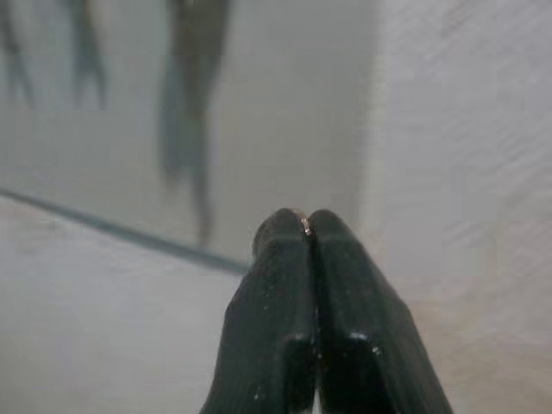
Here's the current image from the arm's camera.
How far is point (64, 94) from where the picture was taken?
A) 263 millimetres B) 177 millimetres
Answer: B
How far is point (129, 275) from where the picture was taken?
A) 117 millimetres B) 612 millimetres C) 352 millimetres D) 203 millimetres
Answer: D
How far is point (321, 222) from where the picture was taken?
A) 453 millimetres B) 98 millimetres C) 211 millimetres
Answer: B
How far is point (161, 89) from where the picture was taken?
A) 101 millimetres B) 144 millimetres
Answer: B
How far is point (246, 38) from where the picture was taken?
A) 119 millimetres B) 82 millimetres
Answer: A
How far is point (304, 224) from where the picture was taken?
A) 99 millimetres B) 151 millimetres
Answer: A
